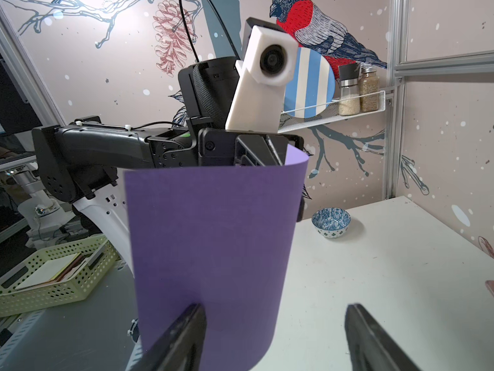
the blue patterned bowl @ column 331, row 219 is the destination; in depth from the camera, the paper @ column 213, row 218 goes farther
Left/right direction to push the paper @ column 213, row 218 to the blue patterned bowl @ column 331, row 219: right.
